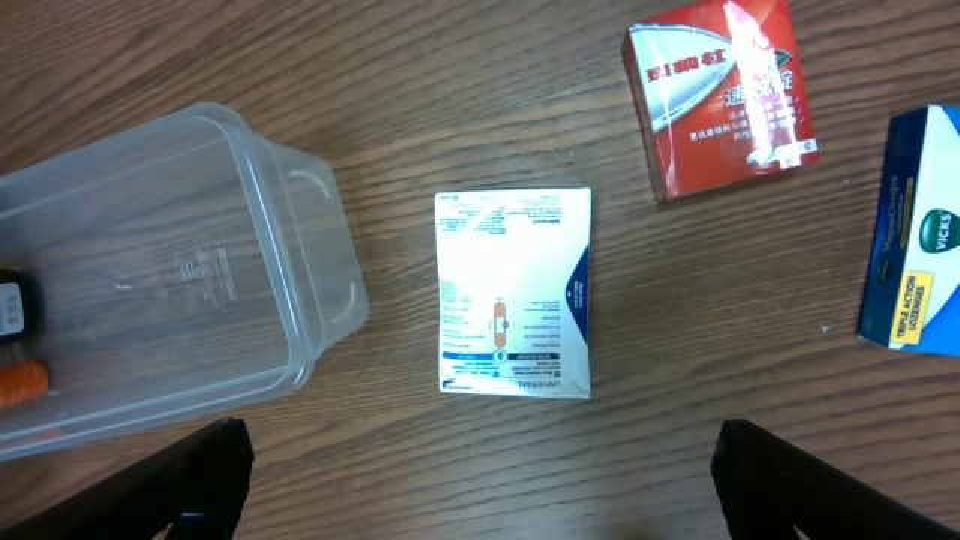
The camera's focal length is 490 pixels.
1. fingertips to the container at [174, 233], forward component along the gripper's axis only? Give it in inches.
Still 9.4 in.
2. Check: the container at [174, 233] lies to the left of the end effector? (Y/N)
Y
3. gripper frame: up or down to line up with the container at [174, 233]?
It's down.
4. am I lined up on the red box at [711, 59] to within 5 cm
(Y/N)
N
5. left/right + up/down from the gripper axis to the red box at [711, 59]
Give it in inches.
Move 4.4 in right and 2.6 in up.
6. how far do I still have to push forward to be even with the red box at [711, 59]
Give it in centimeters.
Around 17.9 cm forward.
